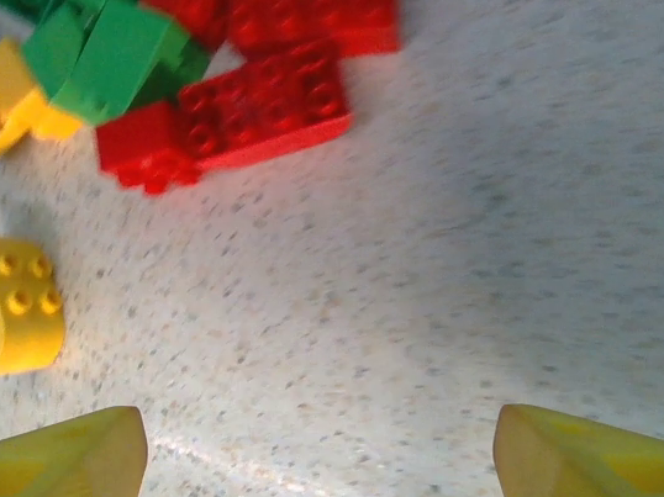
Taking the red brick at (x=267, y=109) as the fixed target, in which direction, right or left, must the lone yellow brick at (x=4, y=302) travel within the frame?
right
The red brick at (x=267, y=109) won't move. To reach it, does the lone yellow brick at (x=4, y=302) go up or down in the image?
up
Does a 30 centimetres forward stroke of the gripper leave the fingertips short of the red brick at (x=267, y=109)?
no
